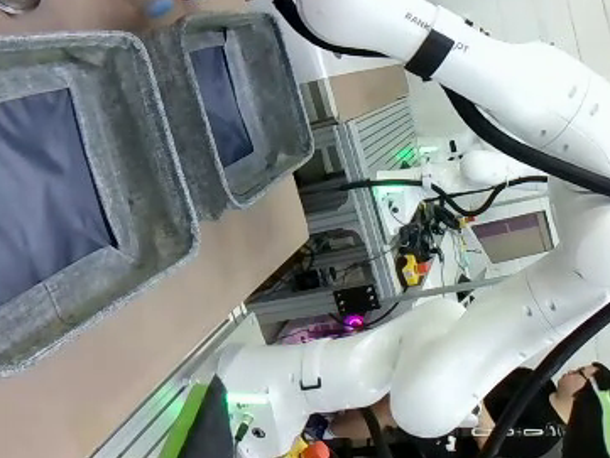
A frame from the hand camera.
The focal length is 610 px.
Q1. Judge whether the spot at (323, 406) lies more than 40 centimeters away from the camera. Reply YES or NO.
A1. YES

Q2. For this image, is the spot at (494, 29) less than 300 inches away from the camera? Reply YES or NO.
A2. YES

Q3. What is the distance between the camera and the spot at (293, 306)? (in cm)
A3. It's roughly 211.2 centimeters from the lens.

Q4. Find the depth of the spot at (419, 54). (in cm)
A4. Looks like 53.5 centimeters.

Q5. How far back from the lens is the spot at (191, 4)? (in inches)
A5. The spot at (191, 4) sits about 31.8 inches away.

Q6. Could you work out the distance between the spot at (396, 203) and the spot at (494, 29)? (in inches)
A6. Straight line: 60.6 inches.

